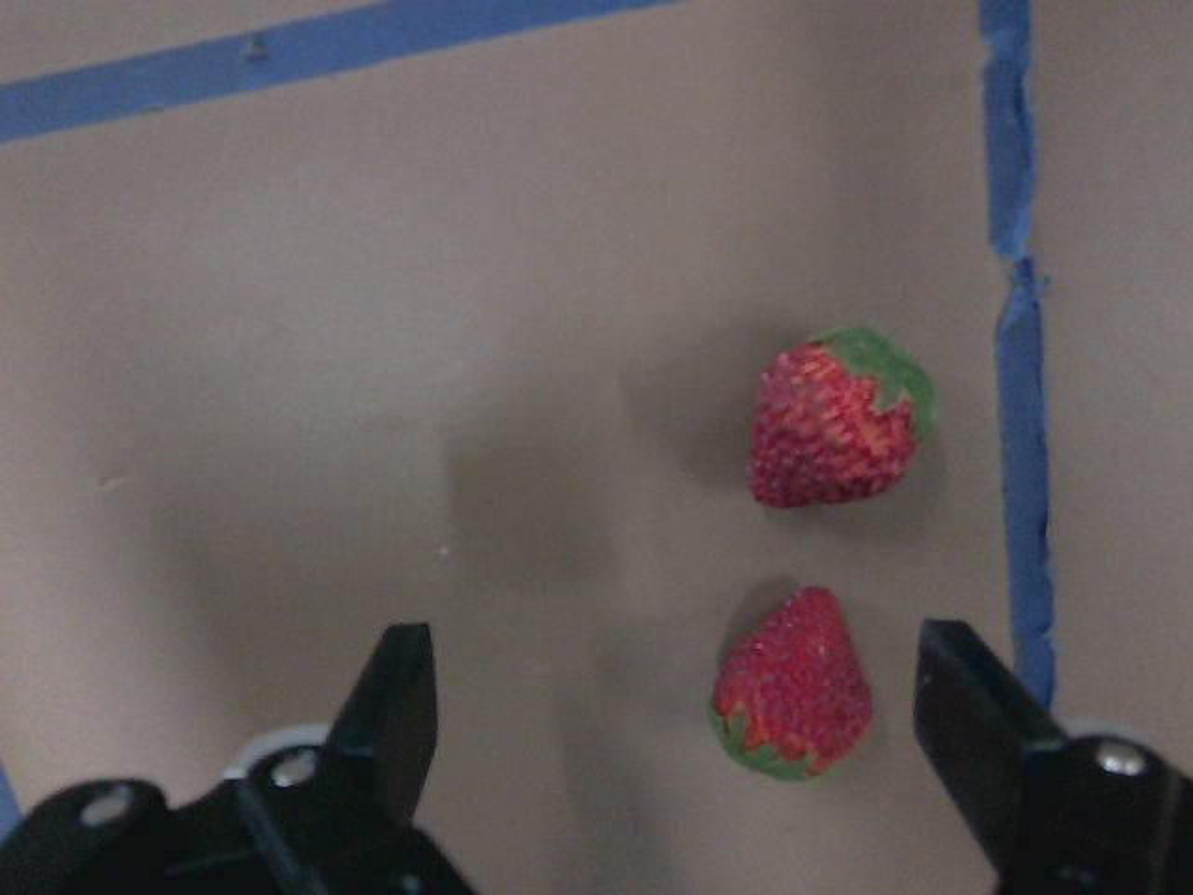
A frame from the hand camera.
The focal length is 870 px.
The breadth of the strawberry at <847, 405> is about 0.032 meters.
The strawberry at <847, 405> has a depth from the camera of 0.151 meters.
